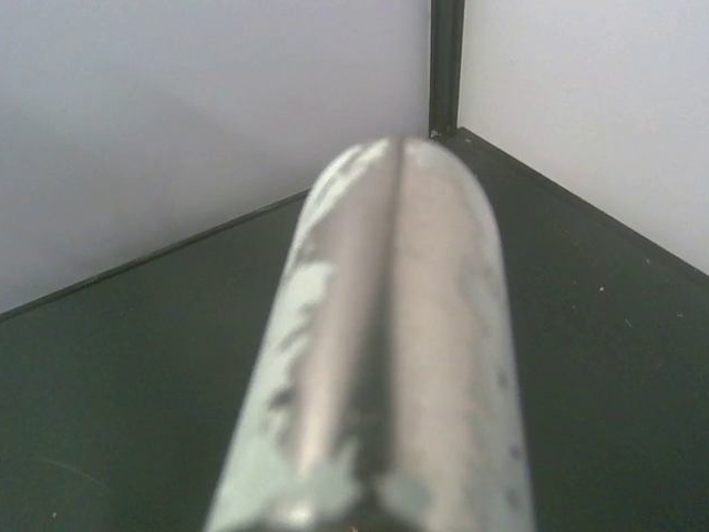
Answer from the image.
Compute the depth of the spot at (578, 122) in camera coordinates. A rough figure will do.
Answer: About 19 in
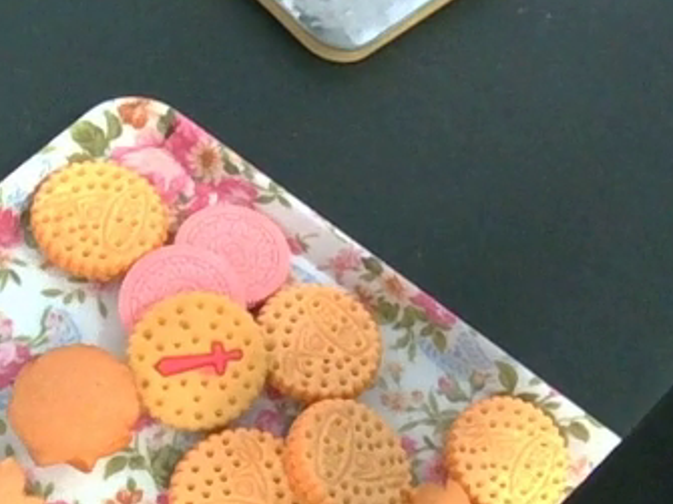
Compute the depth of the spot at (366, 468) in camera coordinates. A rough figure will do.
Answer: About 12 in
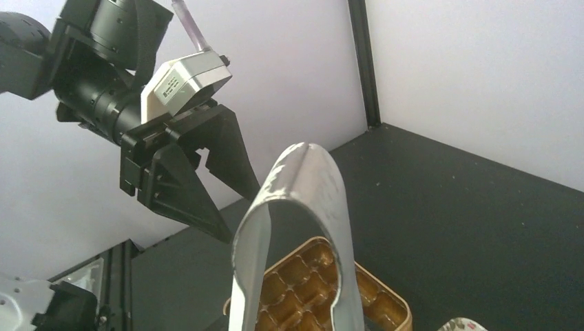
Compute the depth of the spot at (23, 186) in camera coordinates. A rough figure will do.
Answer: About 22 in
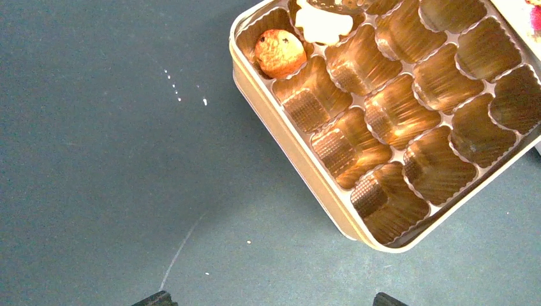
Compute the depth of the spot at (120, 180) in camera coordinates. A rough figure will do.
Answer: About 8 in
